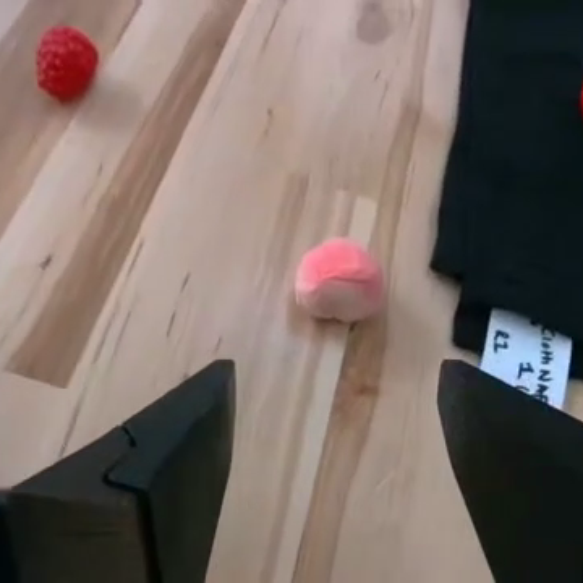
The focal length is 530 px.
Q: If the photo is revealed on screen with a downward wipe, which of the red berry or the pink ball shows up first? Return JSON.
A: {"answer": "the red berry"}
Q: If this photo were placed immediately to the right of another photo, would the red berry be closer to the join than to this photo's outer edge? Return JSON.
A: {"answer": "yes"}
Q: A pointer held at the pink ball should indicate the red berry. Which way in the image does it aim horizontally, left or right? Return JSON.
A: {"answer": "left"}
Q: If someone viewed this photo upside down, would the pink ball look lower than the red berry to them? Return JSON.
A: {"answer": "no"}
